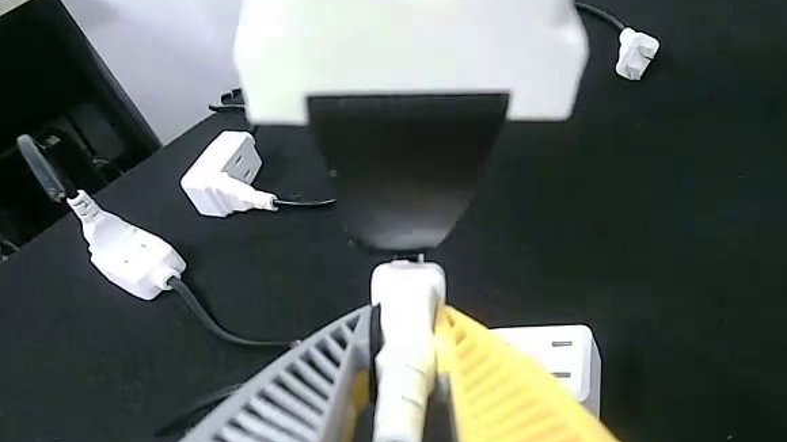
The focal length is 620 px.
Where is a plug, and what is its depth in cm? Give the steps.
Location: (638, 50)
Opposite edges: (626, 78), (642, 33)
Size in the image = √((642 - 626)² + (78 - 33)²) = 48 px
True size ≈ 2.5 cm
Distance = focal length · true size / size in the image = 620 · 2.5 / 48 = 32.3 cm
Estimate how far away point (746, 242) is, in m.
0.244
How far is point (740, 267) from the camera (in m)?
0.237
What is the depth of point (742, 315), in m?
0.223
